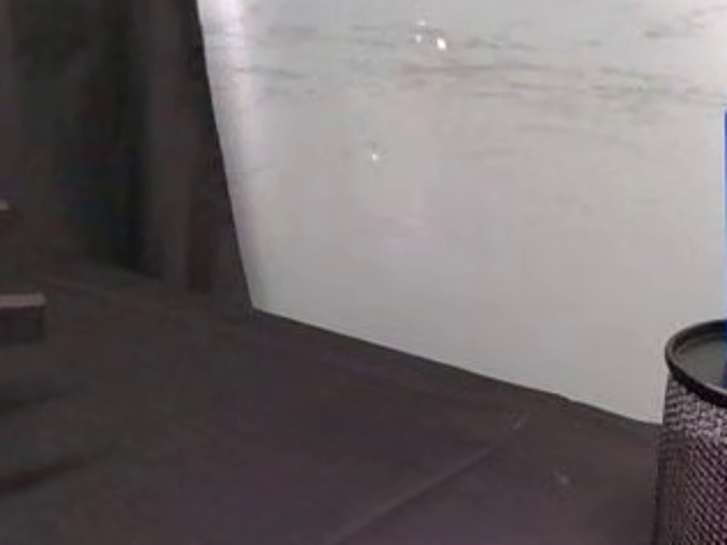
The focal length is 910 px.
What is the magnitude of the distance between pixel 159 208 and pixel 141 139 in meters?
0.07

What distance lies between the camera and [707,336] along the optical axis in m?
0.32

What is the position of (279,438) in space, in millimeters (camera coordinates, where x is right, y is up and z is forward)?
(-43, -85, 463)

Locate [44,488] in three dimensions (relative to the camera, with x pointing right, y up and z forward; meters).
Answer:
(-0.144, -0.098, 0.412)

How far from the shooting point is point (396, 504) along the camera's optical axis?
15.45 inches

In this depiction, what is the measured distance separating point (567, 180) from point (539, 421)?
388 mm

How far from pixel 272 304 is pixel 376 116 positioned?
294 mm

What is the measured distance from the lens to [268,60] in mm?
1037

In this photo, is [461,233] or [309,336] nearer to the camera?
[309,336]

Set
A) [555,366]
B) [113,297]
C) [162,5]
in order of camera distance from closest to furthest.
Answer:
[113,297]
[555,366]
[162,5]

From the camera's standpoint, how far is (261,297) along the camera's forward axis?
3.724ft

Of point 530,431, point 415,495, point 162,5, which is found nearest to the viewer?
point 415,495

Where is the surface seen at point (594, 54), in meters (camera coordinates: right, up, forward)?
(0.196, 0.183, 0.771)

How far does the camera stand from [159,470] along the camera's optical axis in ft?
1.40

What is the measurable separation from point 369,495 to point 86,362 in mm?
252

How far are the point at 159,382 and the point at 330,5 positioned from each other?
546 mm

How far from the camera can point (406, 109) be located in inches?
36.22

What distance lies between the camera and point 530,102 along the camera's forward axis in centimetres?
82.1

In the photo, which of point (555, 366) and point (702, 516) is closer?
point (702, 516)

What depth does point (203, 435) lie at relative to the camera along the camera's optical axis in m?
0.47

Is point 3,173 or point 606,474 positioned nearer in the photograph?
point 606,474

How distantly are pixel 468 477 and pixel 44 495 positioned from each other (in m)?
0.19

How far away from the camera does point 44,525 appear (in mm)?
380
